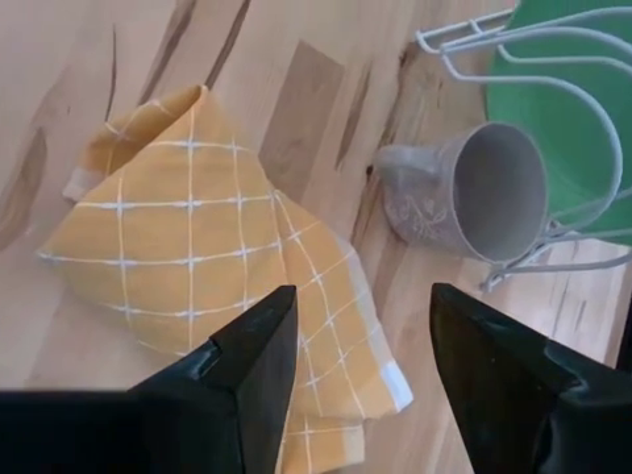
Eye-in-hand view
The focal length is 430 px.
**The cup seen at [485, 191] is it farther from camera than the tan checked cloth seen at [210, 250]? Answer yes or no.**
Yes.

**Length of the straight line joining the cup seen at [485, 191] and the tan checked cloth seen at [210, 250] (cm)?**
24.2 cm.

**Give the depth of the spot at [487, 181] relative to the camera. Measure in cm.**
35.5 cm.

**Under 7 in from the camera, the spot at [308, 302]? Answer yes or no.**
No.

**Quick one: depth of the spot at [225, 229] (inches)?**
9.6 in.

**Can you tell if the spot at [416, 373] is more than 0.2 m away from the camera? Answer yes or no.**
Yes.

